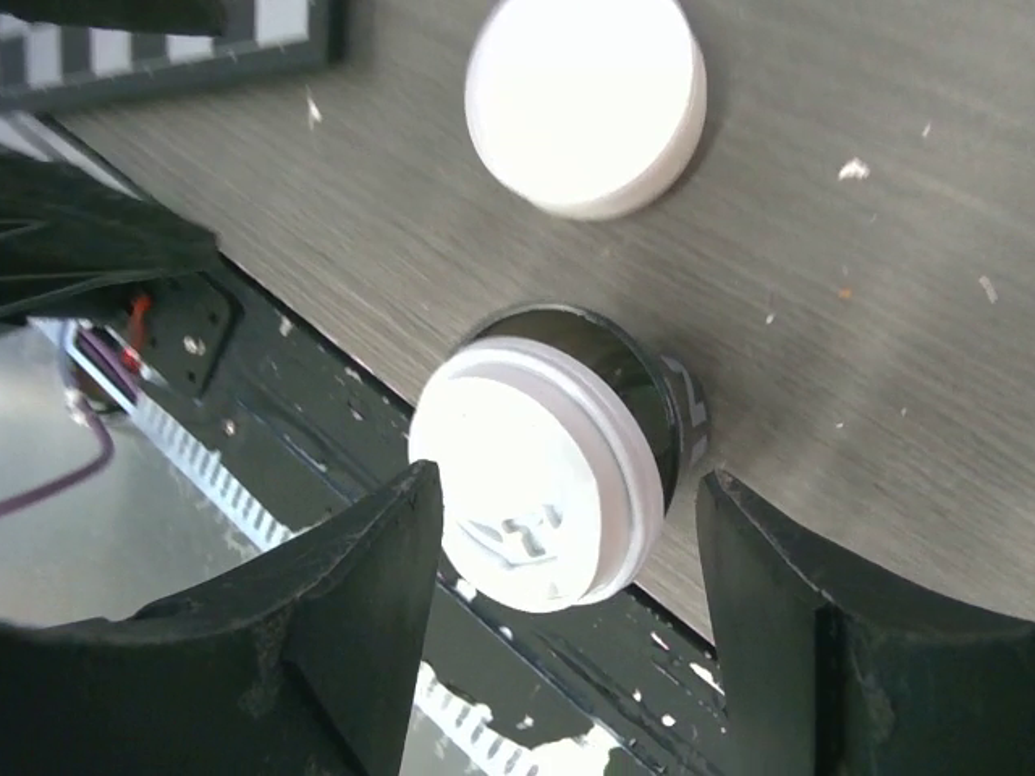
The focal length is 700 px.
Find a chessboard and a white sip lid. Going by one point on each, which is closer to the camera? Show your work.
Chessboard: at (59, 68), depth ≈ 44.0 cm
White sip lid: at (587, 65), depth ≈ 26.9 cm
Depths: 26.9 < 44.0
Closer to the camera: white sip lid
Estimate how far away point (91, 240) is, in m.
0.167
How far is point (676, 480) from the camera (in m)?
0.212
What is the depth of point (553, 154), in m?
0.274
